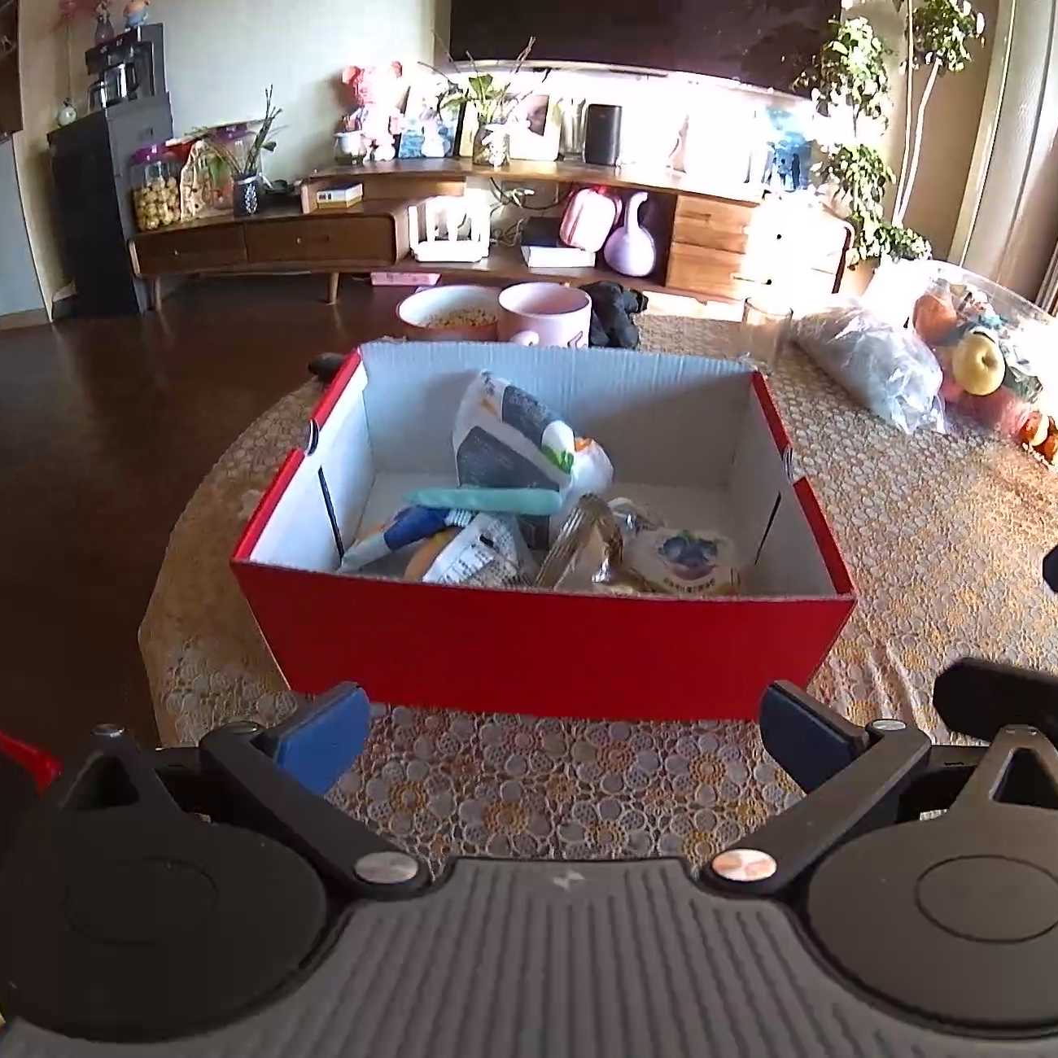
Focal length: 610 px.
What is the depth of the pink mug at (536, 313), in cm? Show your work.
Real size ~ 7.4 cm
Opposite edges: (501, 312), (590, 316)
Size in the image = sqrt((590 - 501)**2 + (316 - 312)**2) = 89 px
Depth = focal length * real size / size in the image = 610 * 7.4 / 89 = 50.7 cm
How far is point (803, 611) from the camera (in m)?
0.25
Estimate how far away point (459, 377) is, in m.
0.40
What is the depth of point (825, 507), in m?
0.47
